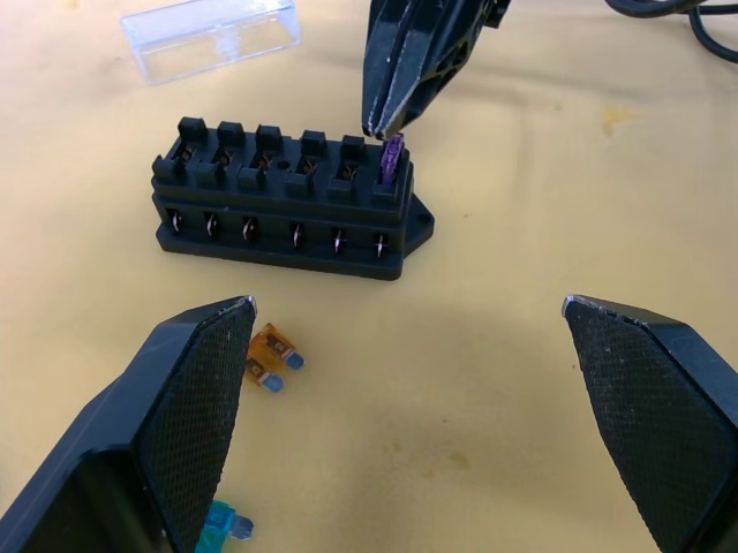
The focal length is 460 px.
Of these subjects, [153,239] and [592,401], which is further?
[153,239]

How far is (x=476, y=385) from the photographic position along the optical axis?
143mm

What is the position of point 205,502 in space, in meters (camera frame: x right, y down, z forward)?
(-0.027, 0.037, 0.074)

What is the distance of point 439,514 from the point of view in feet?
0.399

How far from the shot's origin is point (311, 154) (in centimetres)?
16.8

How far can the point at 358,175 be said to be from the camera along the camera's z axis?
0.161 meters

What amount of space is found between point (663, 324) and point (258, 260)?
0.135 metres

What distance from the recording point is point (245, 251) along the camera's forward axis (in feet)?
0.561

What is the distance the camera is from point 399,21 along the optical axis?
137 mm

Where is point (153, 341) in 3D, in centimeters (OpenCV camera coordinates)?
(-3.4, 1.1, 7.2)

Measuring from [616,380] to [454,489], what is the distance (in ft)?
0.204

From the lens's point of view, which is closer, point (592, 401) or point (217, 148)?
point (592, 401)

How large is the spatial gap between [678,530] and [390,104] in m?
0.130

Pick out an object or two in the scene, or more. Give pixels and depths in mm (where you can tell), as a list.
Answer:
- clear cover (215, 38)
- purple fuse (393, 159): 155 mm
- black fuse box (288, 207): 160 mm

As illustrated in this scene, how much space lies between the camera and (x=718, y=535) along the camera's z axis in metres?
0.062

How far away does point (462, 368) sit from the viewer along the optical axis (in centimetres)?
14.6

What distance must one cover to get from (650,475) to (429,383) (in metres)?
0.077

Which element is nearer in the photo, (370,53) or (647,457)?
(647,457)
